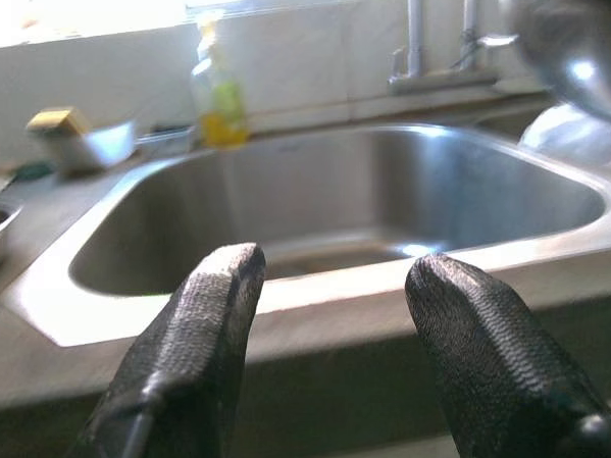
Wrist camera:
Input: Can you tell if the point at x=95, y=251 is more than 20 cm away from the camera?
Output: yes
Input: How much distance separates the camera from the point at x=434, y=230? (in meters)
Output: 0.610 m
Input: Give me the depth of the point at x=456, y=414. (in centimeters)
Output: 7.8 cm
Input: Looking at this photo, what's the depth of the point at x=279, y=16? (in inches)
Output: 24.5 in
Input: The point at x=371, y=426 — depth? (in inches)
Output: 8.3 in
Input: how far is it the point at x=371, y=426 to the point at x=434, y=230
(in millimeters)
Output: 440 mm
